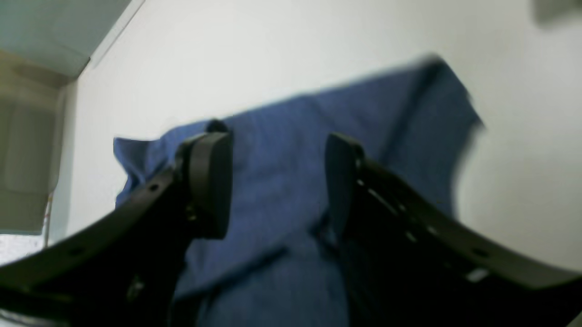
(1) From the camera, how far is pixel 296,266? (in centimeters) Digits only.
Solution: 20.5
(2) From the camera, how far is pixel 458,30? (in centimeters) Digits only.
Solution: 18.9
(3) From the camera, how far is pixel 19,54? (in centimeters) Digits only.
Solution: 57.0
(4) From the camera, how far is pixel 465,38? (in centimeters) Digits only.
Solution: 18.5
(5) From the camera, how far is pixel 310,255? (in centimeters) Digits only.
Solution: 20.0
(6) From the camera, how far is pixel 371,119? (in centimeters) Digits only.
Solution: 20.4
